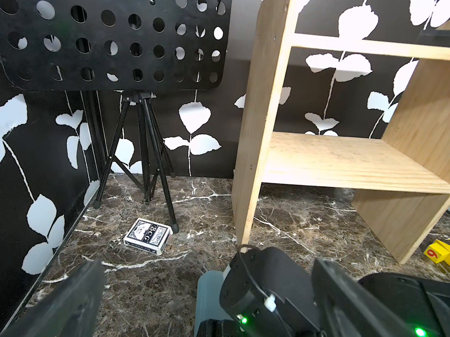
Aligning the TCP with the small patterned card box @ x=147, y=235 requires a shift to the left.
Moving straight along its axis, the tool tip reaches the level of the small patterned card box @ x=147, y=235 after 29.3 centimetres.
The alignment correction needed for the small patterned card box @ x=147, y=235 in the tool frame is 15.0 centimetres to the left and 29.6 centimetres down.
